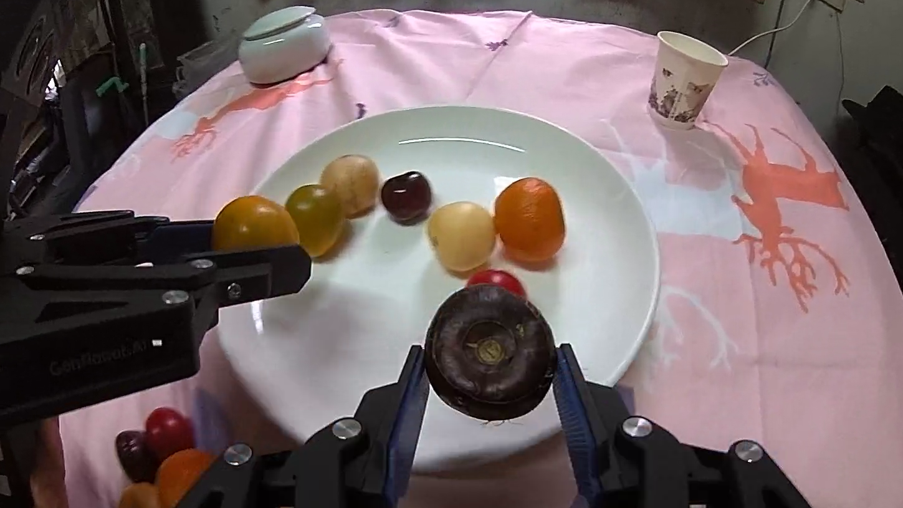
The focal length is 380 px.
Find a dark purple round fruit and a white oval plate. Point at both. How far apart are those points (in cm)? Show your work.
Dark purple round fruit: pixel (406, 196), depth ≈ 23.0 cm
White oval plate: pixel (306, 353), depth ≈ 18.2 cm
Difference in the image plane ≈ 10.0 cm
Depth difference = 23.0 - 18.2 = 4.8 cm
Straight-line distance = √(difference in the image plane² + depth difference²) = √(10.0² + 4.8²) = 11.1 cm
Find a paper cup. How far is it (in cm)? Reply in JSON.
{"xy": [690, 67], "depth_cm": 27.5}
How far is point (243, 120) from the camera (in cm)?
35.9
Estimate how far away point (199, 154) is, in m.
0.320
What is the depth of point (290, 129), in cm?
32.7
